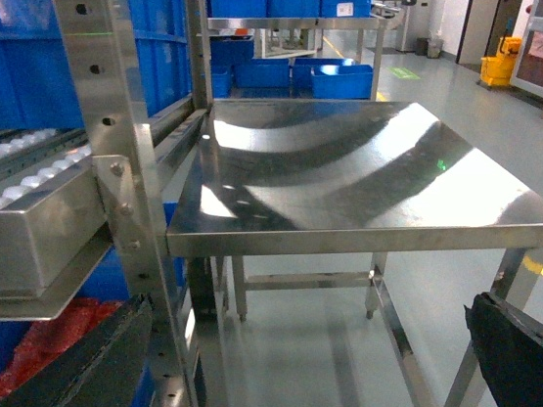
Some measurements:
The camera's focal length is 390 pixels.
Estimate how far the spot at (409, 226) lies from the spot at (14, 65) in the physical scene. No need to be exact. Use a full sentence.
The real-world distance between the spot at (14, 65) and the spot at (409, 226) is approximately 724 millimetres.
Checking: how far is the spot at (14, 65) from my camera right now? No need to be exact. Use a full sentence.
The spot at (14, 65) is at a depth of 709 millimetres.
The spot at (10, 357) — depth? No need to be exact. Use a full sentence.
In this image, the depth of the spot at (10, 357) is roughly 828 millimetres.
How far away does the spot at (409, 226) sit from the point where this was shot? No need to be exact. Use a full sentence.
The scene depth at the spot at (409, 226) is 517 millimetres.
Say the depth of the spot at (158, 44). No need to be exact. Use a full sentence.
From the viewpoint of this photo, the spot at (158, 44) is 862 millimetres away.
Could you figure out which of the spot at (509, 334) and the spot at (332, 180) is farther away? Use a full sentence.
In this photo, of the spot at (509, 334) and the spot at (332, 180), the more distant one is the spot at (332, 180).
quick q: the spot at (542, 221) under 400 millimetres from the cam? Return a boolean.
false
